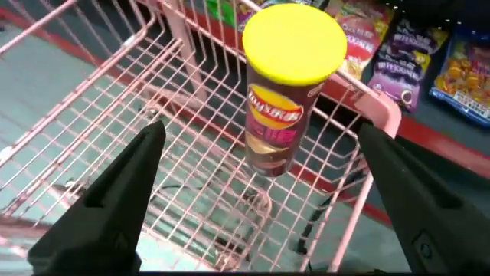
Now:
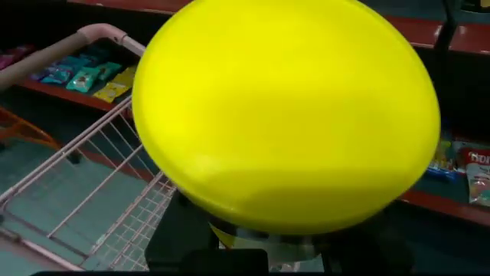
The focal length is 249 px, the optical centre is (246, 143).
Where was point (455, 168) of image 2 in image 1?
out of view
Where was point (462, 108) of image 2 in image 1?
out of view
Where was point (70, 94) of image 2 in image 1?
out of view
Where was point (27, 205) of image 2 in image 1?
out of view
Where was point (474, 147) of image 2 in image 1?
out of view
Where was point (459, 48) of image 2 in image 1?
out of view
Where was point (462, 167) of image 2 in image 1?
out of view
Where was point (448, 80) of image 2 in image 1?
out of view
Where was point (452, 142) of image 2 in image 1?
out of view
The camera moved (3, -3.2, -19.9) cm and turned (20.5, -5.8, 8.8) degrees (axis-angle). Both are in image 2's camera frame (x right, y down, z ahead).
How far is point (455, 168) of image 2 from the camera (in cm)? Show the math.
Match in image 1: out of view, so can't triangulate
Estimated depth ~ 67.1 cm
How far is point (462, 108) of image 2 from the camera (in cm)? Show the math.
Match in image 1: out of view, so can't triangulate
Estimated depth ~ 74.8 cm
